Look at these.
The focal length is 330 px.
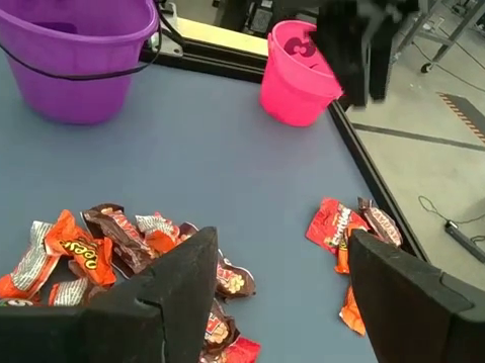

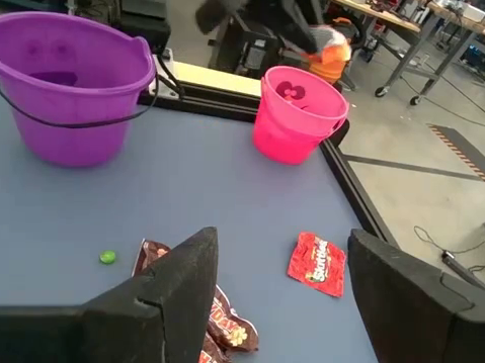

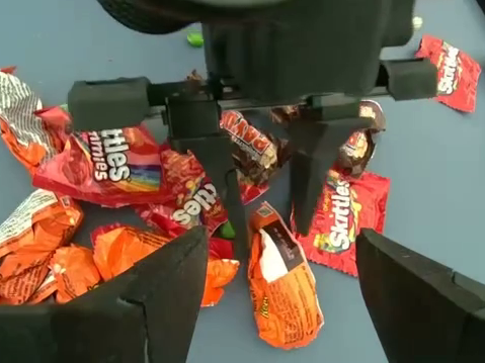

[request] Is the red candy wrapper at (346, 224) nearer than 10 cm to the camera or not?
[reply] no
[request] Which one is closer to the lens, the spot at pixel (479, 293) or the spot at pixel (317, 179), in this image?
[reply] That would be the spot at pixel (479, 293).
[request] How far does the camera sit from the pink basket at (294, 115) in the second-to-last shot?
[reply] I'd estimate 48.1 cm.
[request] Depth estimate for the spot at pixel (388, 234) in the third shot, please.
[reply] Approximately 23.9 cm.
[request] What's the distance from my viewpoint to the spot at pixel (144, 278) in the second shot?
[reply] Somewhere near 6.8 cm.
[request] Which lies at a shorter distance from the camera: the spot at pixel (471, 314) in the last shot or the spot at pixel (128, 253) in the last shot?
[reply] The spot at pixel (471, 314) in the last shot is in front.
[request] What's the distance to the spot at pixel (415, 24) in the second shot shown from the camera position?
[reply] That's 326.7 cm.
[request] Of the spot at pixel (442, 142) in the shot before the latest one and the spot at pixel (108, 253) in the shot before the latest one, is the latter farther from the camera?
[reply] no
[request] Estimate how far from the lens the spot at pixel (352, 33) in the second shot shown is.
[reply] It's about 301.4 cm away.
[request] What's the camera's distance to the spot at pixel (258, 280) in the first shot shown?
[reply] Roughly 34.4 cm from the viewpoint.
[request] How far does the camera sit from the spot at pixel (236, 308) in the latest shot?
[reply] Roughly 19.6 cm from the viewpoint.
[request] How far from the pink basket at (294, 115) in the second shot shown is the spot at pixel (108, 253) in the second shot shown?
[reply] About 30.9 cm.
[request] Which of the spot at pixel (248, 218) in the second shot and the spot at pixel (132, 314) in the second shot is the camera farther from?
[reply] It would be the spot at pixel (248, 218) in the second shot.
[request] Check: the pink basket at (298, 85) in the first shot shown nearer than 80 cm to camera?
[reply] yes
